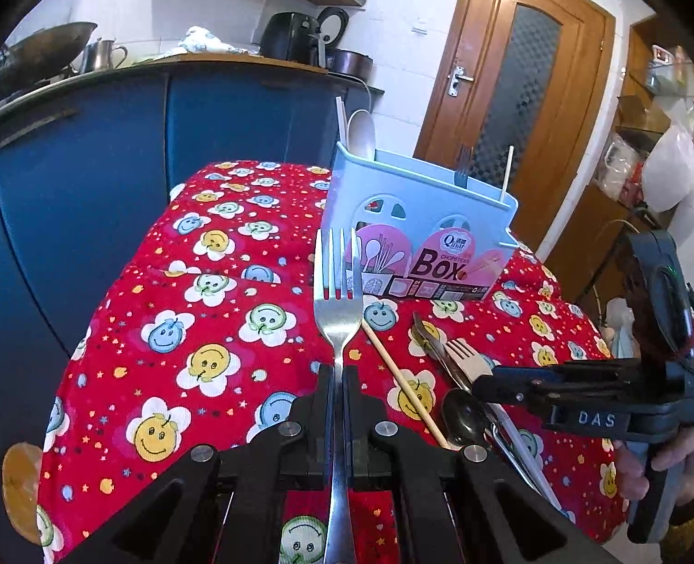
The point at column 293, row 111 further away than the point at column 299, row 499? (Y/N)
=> Y
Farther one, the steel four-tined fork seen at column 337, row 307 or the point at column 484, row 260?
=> point at column 484, row 260
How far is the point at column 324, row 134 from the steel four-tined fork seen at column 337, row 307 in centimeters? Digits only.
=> 111.2
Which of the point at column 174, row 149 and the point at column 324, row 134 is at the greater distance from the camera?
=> point at column 324, row 134
